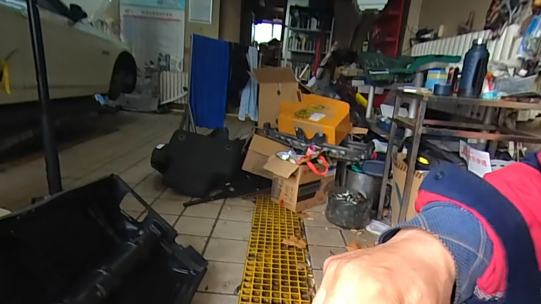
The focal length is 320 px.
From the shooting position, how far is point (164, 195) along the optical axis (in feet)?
7.106

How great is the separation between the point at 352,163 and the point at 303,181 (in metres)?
0.417

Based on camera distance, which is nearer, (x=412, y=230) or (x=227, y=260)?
(x=412, y=230)

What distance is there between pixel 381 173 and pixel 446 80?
675 mm

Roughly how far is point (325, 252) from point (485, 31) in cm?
174.7

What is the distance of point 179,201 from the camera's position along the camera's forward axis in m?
2.100

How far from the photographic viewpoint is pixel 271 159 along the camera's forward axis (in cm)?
217.1

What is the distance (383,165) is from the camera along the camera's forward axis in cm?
202.8

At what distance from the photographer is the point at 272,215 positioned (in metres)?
2.006

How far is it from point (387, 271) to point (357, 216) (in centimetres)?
170.2

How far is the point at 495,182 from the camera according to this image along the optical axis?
1.068ft

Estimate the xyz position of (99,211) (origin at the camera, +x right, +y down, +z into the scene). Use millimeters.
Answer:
(-645, 224, 1187)

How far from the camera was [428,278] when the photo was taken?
234mm

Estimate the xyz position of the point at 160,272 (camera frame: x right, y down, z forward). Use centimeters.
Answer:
(-40.4, 44.1, 115.4)

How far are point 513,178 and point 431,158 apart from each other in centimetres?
135.5

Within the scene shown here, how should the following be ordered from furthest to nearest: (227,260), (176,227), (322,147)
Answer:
(322,147) → (176,227) → (227,260)

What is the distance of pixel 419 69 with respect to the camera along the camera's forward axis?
1868mm

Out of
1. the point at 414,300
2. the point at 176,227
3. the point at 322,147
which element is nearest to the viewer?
the point at 414,300

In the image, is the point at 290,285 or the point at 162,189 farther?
the point at 162,189

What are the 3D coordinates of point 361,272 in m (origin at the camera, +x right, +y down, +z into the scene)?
(0.066, 0.088, 0.231)

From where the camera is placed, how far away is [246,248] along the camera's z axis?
5.246 feet

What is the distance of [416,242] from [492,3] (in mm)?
2604

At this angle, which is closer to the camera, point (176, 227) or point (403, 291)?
point (403, 291)
